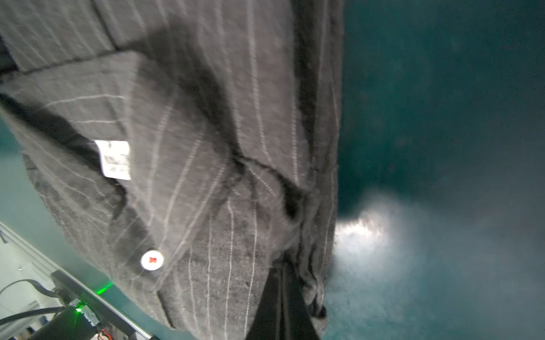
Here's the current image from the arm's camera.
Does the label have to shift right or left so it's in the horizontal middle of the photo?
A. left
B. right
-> B
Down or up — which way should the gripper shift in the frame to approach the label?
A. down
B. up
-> B
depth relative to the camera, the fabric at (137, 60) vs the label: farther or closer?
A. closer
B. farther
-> A
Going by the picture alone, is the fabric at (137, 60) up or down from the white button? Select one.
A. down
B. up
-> B
